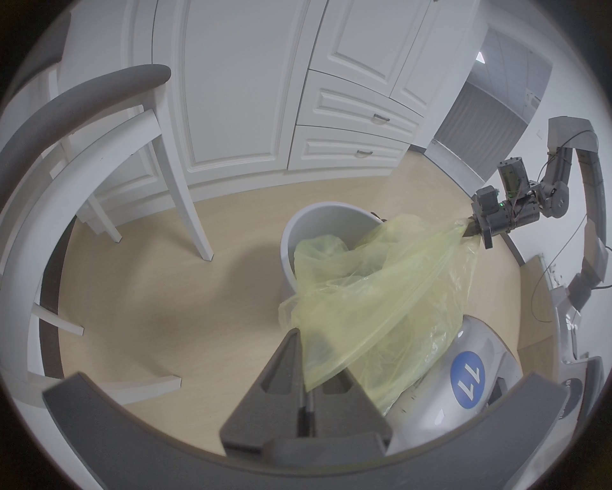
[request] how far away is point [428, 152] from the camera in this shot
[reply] 87.6 inches
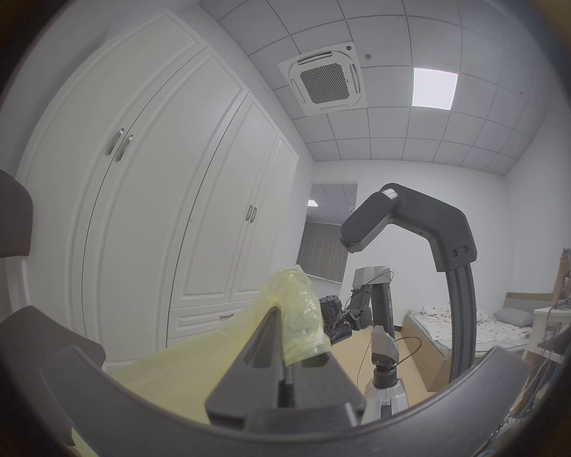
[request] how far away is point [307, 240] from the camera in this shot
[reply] 261.3 inches
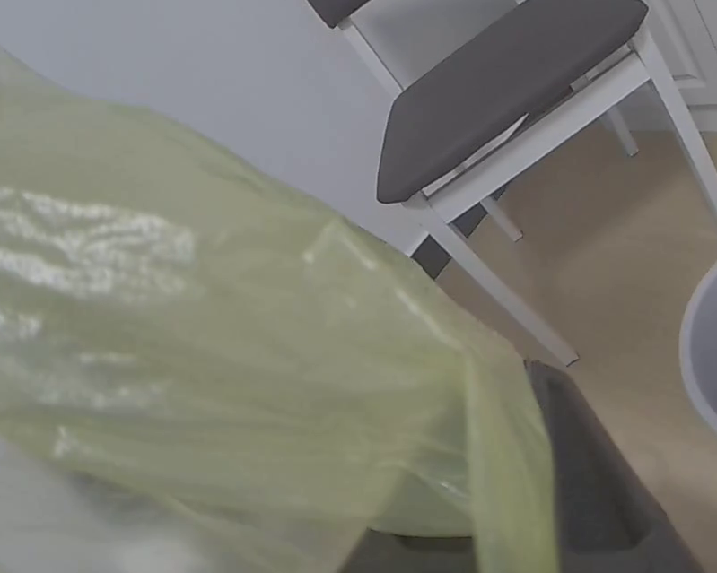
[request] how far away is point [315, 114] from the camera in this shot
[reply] 38.2 inches
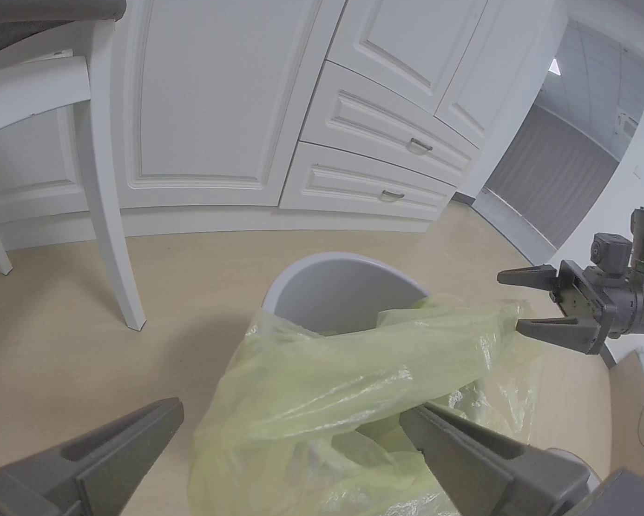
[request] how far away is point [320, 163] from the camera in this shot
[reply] 23.4 inches
